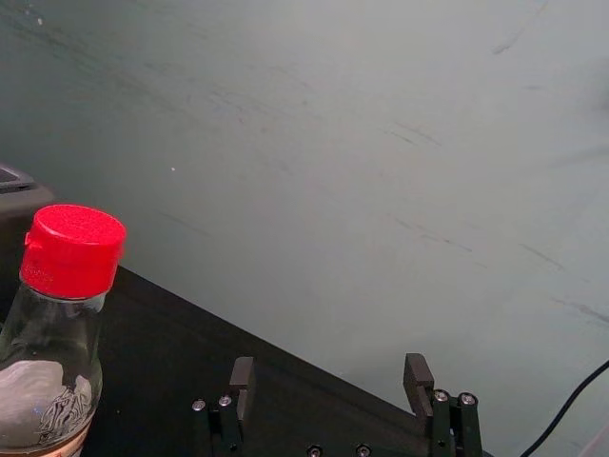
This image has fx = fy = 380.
The point at 245,73 lies at roughly 629 millimeters from the camera.
The point at 173,84 lies at roughly 652 millimeters from the camera.
The point at 374,252 lies at roughly 670 millimeters from the camera.
The point at 435,107 lies at roughly 598 millimeters from the camera.
The point at 571,223 lies at roughly 613 millimeters from the camera.
The point at 295,224 lies at roughly 679 millimeters from the camera.
The point at 443,347 sits 695 millimeters from the camera.
Measured in 3D, the distance from the point at 571,223 to the point at 435,107 is 297 millimeters.
